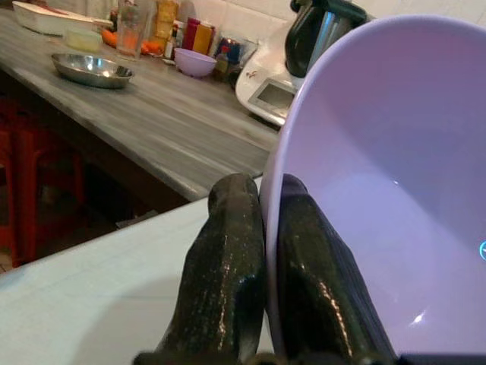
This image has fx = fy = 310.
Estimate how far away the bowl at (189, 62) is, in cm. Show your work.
Physical size ≈ 12.3 cm
Endpoints: (174, 57), (212, 70)
Size in pixels = √((212 − 174)² + (70 − 57)²) = 40 px
Distance = focal length × physical size / size in pixels = 310 × 12.3 / 40 = 95.3 cm
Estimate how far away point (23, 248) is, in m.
1.015
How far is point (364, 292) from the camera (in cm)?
6.0
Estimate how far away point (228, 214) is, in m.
0.069
